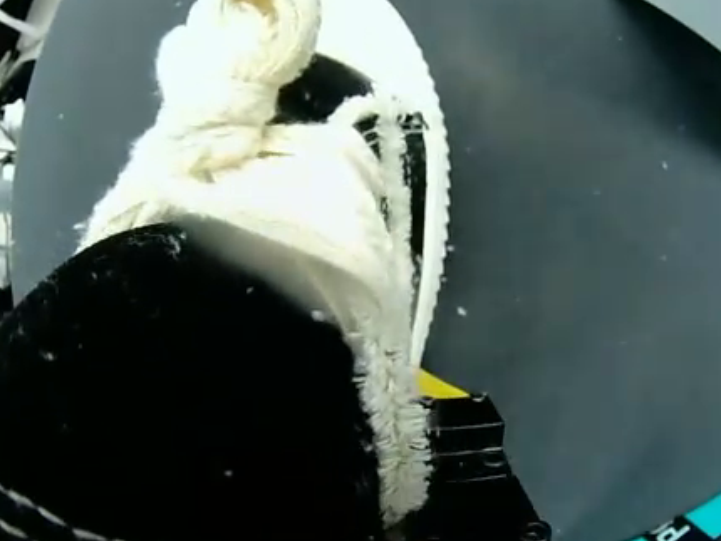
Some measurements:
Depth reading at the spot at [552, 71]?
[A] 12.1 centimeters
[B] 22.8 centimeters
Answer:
[A] 12.1 centimeters
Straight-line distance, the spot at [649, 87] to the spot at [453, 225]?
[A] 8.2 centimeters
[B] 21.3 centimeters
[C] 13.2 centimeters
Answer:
[C] 13.2 centimeters
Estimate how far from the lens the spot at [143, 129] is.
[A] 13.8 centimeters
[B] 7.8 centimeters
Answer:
[A] 13.8 centimeters
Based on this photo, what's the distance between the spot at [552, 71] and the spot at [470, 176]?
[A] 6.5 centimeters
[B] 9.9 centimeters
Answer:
[A] 6.5 centimeters
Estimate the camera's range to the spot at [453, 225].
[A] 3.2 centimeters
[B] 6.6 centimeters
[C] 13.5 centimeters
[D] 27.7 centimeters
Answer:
[C] 13.5 centimeters
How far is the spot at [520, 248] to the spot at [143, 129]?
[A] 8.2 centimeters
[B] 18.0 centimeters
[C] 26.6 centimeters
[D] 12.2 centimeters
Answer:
[B] 18.0 centimeters
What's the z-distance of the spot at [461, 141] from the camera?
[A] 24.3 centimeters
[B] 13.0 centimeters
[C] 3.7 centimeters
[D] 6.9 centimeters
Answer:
[B] 13.0 centimeters
